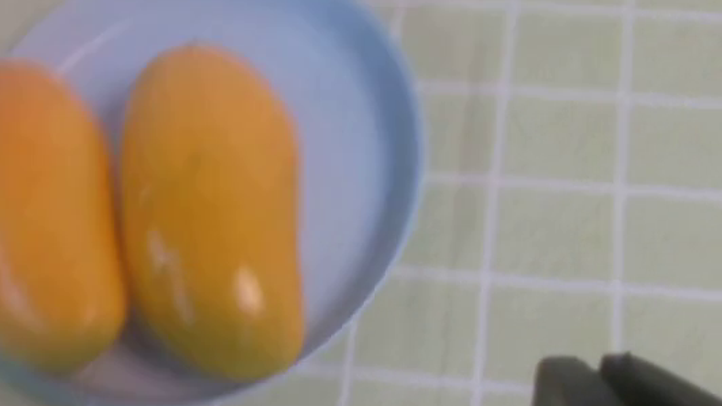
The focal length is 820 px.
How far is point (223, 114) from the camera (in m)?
0.299
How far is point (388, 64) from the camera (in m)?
0.348
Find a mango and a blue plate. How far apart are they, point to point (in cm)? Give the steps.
Mango: pixel (211, 147), depth ~ 29.4 cm
Blue plate: pixel (334, 65), depth ~ 36.4 cm
Offset across the image ~ 6.7 cm
Depth offset = 36.4 - 29.4 = 7.0 cm
Distance = sqrt(offset across the image**2 + depth offset**2) = sqrt(6.7**2 + 7.0**2) = 9.7 cm
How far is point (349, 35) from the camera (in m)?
0.360
